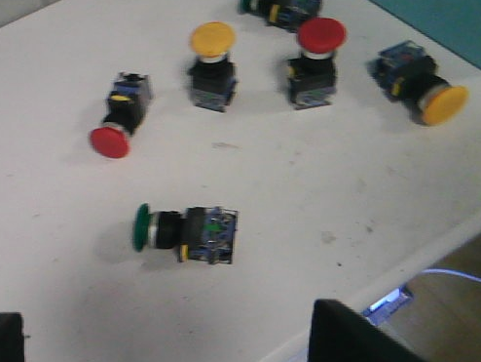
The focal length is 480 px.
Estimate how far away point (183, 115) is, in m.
0.451
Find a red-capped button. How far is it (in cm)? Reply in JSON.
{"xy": [319, 34], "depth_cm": 38.2}
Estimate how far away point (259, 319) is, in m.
0.343
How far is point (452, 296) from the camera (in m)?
1.190
